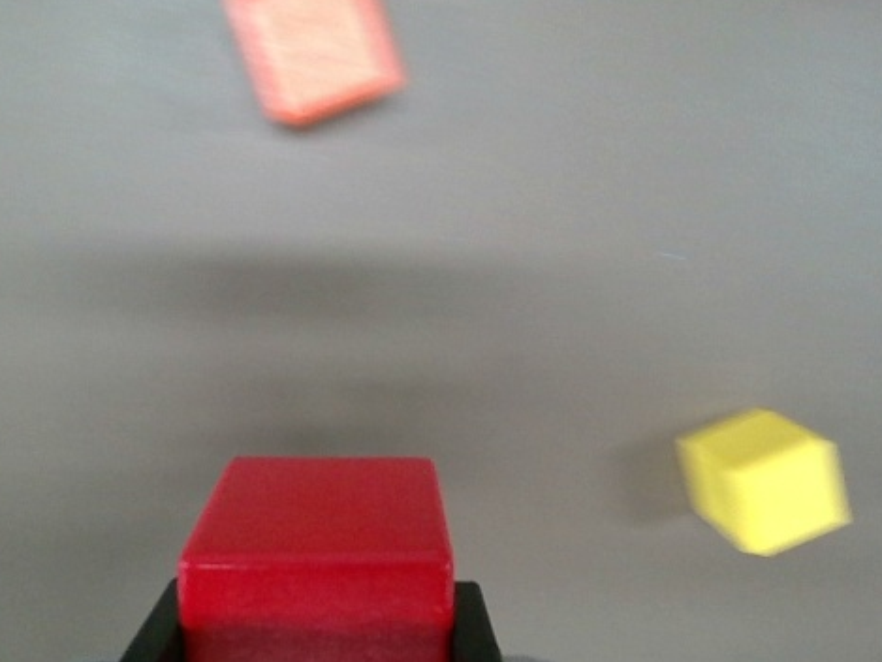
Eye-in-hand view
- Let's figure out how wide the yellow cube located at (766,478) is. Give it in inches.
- About 3 inches
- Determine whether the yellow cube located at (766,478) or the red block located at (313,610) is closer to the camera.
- The red block
